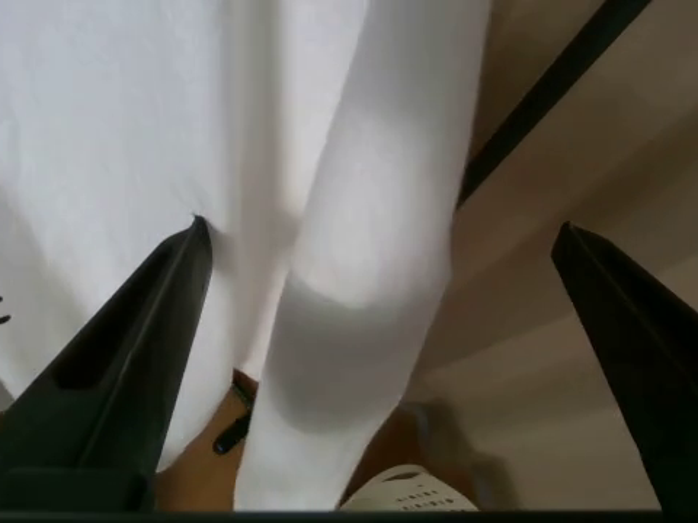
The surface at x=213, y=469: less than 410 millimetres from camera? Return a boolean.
false
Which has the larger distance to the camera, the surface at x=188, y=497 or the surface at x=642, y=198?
The surface at x=188, y=497 is more distant.
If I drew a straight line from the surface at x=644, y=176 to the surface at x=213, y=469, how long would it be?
Somewhere around 968 millimetres.
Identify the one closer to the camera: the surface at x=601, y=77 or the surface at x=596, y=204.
Going with the surface at x=601, y=77.
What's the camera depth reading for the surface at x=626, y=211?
Depth: 494 millimetres.
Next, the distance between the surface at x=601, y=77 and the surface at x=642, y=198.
The distance is about 128 millimetres.
